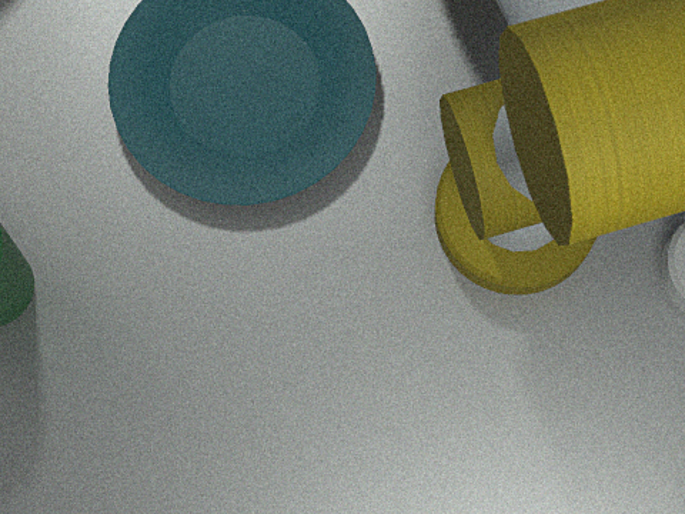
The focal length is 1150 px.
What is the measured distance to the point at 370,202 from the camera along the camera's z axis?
890mm

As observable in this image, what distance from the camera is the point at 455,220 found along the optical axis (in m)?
0.846

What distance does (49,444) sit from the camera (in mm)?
859

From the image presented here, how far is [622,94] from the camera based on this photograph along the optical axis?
17.08 inches

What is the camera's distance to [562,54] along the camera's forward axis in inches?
17.38

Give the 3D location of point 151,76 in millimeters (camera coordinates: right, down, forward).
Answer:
(-147, -140, 914)

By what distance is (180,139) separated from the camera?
35.52 inches

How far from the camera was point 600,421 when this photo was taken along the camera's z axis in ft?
2.756

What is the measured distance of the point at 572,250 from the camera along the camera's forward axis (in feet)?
2.744

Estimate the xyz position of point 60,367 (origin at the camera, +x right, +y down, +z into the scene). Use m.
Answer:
(-0.207, 0.082, 0.872)

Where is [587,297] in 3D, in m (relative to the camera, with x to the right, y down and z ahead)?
(0.186, 0.031, 0.863)

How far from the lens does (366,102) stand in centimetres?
89.1
